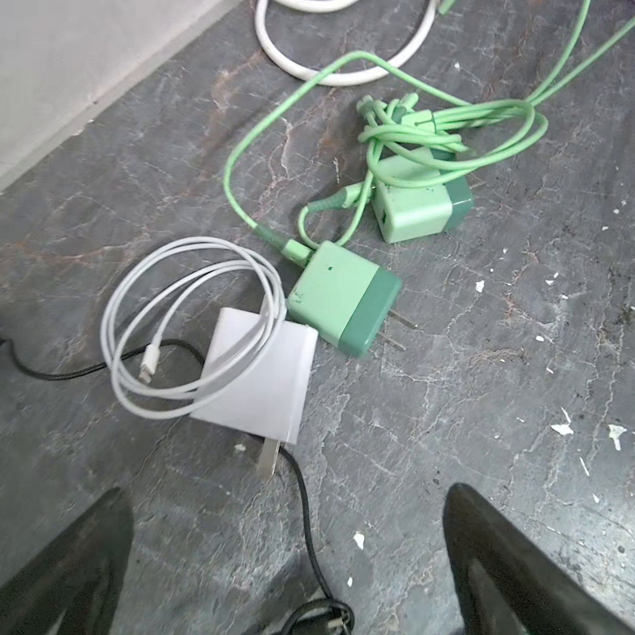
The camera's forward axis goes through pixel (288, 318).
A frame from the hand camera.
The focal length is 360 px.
(1) What is the position of the plug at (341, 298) expressed in the camera frame? Axes: x forward, y right, z down. Answer in cm.
Solution: (17.6, 2.5, -0.3)
